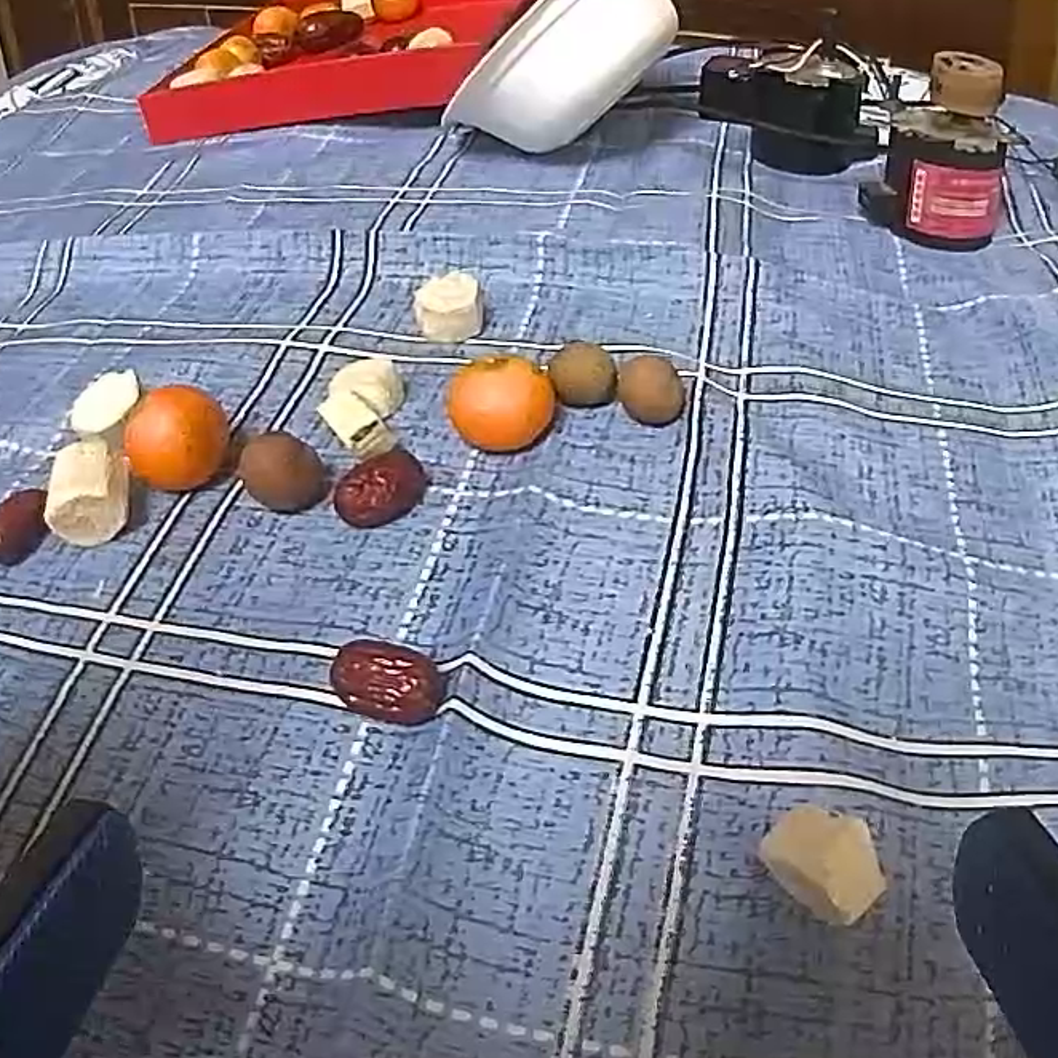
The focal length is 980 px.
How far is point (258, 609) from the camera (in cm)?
26.3
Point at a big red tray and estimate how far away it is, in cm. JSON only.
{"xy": [473, 0], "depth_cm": 65.4}
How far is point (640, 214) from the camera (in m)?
0.43
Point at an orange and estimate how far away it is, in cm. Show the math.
Position in the image: (179, 433)
Edge pixels: (175, 385), (175, 491)
Apparent size = 491 - 385 = 106 px
True size ≈ 3.3 cm
Depth = focal length × true size / apparent size = 980 × 3.3 / 106 = 30.5 cm
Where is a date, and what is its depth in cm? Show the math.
Position in the image: (376, 678)
Edge pixels: (330, 668), (444, 697)
Apparent size = √((444 - 330)² + (697 - 668)²) = 118 px
True size ≈ 2.8 cm
Depth = focal length × true size / apparent size = 980 × 2.8 / 118 = 23.3 cm
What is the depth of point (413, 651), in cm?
23.3
